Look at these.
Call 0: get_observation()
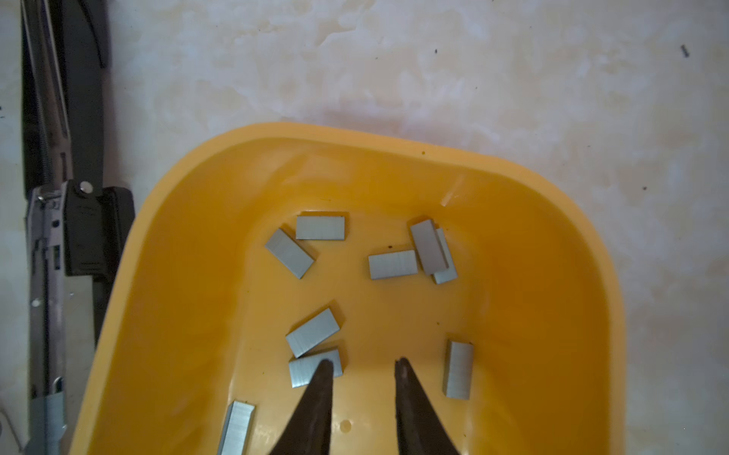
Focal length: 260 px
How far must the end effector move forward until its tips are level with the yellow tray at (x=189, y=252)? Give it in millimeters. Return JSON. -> {"answer_mm": 26}
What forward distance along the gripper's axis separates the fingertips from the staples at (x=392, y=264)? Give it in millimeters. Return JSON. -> {"answer_mm": 55}
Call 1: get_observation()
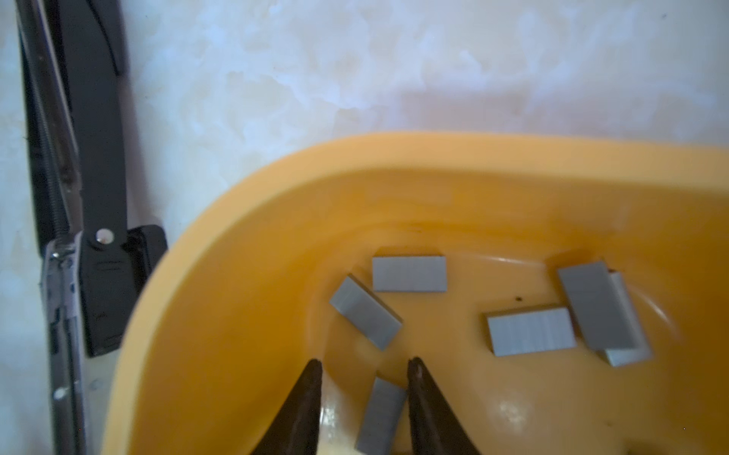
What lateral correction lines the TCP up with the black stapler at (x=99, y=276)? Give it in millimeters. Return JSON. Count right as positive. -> {"right_mm": -100}
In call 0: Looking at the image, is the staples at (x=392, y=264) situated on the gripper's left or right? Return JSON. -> {"answer": "right"}
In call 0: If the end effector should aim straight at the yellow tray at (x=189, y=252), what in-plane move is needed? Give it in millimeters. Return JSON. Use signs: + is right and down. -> {"right_mm": -68, "down_mm": -33}
